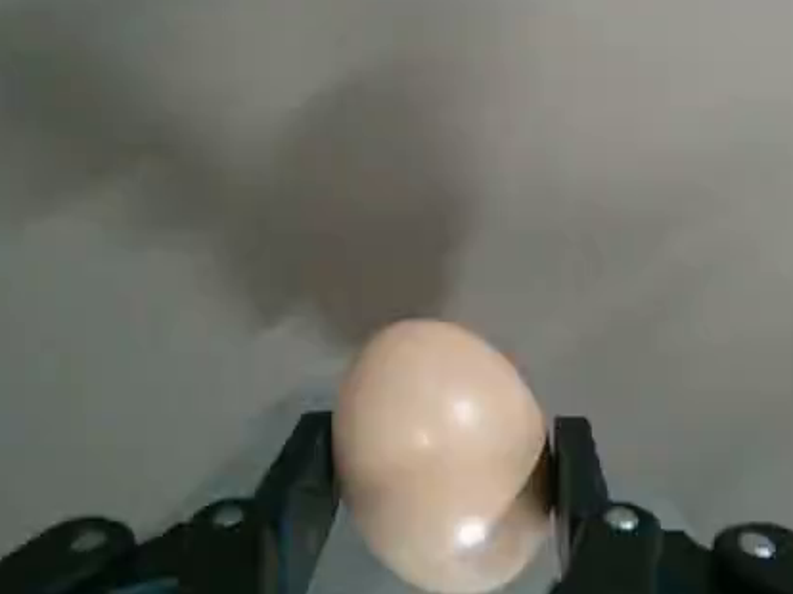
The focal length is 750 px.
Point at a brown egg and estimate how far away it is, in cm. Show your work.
Position in the image: (439, 420)
Edges: (434, 323), (445, 593)
Span in pixels = √((445 − 434)² + (593 − 323)²) = 270 px
Real span ≈ 5.1 cm
Depth = focal length × real span ÷ span in pixels = 750 × 5.1 ÷ 270 = 14.2 cm
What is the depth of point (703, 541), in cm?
24.2
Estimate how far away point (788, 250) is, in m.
0.222
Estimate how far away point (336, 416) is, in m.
0.146
